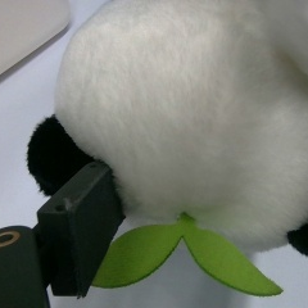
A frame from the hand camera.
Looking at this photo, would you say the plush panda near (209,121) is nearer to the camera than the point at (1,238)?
No
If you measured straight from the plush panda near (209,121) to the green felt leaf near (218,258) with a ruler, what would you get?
43 millimetres
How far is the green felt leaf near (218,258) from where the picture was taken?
82 millimetres
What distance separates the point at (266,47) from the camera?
83 millimetres
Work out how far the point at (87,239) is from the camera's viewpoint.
76 millimetres
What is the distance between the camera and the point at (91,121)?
87 millimetres
